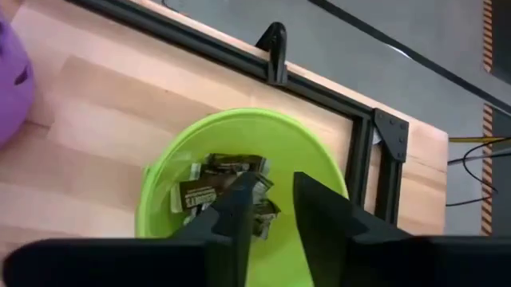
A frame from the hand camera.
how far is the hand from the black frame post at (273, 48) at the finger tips 23.8 cm
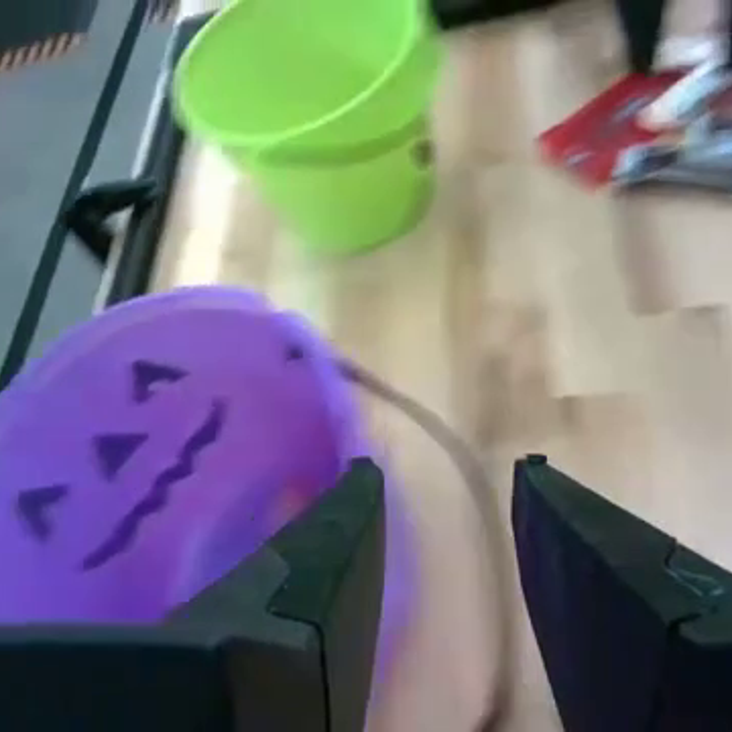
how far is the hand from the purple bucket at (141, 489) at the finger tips 26.8 cm
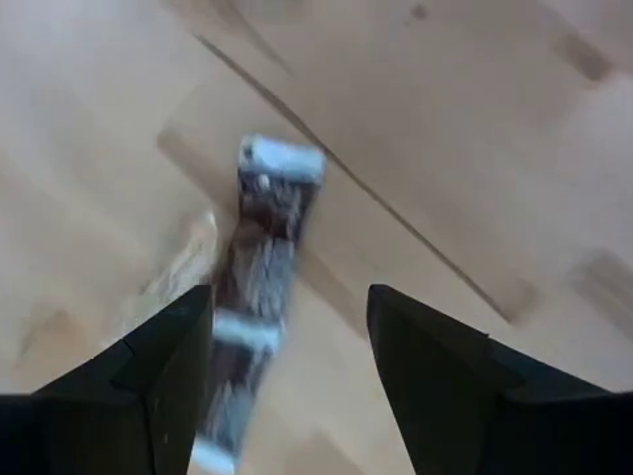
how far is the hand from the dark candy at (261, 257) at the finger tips 6.1 cm
